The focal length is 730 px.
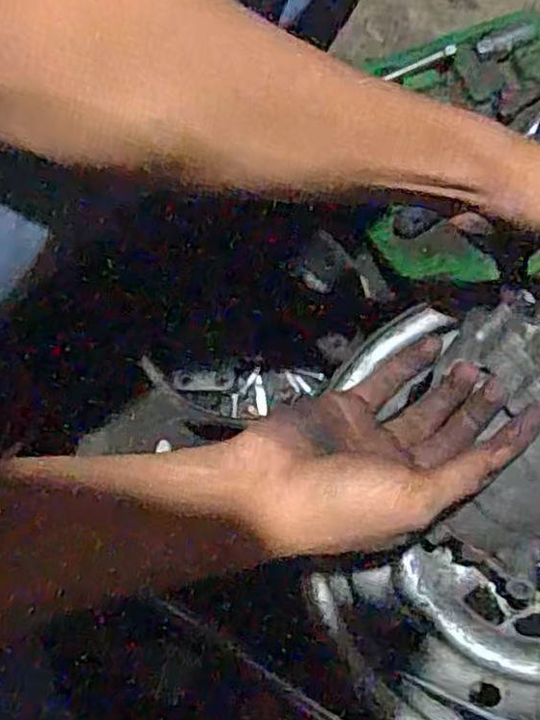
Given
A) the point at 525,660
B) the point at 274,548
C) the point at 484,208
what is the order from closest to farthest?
the point at 274,548
the point at 484,208
the point at 525,660

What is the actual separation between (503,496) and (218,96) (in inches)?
10.19

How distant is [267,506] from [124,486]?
0.063 meters

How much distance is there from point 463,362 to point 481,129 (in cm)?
12.2

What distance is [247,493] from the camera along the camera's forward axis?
321mm

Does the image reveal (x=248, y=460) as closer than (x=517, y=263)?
Yes

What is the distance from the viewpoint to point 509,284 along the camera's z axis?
0.410 metres

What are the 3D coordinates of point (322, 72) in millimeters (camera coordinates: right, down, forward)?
(24, -127, 333)

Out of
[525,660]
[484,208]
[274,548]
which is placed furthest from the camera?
[525,660]

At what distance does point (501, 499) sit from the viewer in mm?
405

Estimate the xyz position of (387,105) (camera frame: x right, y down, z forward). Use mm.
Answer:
(57, -119, 351)

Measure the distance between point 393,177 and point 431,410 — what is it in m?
0.130

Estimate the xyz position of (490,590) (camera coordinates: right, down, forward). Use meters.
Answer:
(0.159, 0.165, 0.507)

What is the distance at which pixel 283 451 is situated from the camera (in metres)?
0.335

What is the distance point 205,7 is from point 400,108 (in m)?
0.103

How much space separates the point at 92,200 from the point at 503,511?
0.280m

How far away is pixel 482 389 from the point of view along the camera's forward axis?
1.306 ft

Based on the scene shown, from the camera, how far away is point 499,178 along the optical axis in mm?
370

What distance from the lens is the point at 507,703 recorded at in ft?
1.590

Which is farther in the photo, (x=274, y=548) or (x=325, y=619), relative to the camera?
(x=325, y=619)

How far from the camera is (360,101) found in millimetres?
343

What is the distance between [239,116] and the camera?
31.3 cm

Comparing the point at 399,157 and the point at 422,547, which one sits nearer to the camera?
the point at 399,157
